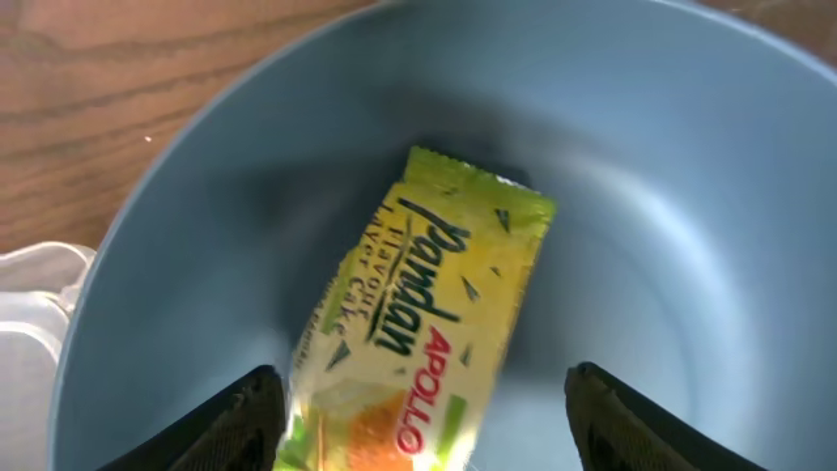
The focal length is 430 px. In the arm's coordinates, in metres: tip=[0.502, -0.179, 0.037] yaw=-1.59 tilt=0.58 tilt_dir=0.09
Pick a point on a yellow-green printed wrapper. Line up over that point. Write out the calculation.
Yellow-green printed wrapper: at (419, 314)
Where the gripper would land: (423, 370)
Gap right in the image: about -0.001 m
Gap up in the image: about 0.014 m
Image right, in the arm's axes = (cos(yaw), sin(yaw)) = (cos(-1.59), sin(-1.59)) = (-0.019, -1.000)
Image up, in the arm's axes = (-sin(yaw), cos(yaw)) = (1.000, -0.019)
Move = gap right * image right + gap up * image up = -0.001 * (-0.019, -1.000) + 0.014 * (1.000, -0.019) = (0.014, 0.001) m
Target = tip + move = (0.502, -0.179) + (0.014, 0.001) = (0.516, -0.178) m
Distance to move = sqrt(0.014^2 + 0.001^2) = 0.014 m
Lined up before moving (within 0.02 m)? 0.014 < 0.02, so yes
